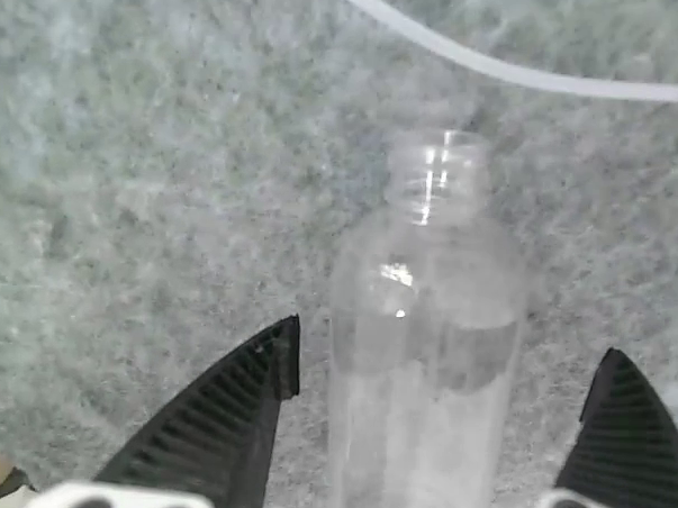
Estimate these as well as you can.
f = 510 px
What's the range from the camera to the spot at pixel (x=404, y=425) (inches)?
I'd say 5.3 inches.
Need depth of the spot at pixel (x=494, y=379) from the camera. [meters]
Roughly 0.141 meters.
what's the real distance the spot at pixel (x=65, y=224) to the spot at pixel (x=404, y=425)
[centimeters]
Roughly 10.0 centimeters in a straight line.
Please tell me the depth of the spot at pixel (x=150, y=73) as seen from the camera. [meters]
I'd say 0.116 meters.
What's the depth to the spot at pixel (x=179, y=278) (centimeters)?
It's 13.3 centimeters away.
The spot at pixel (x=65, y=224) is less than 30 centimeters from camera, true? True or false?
True
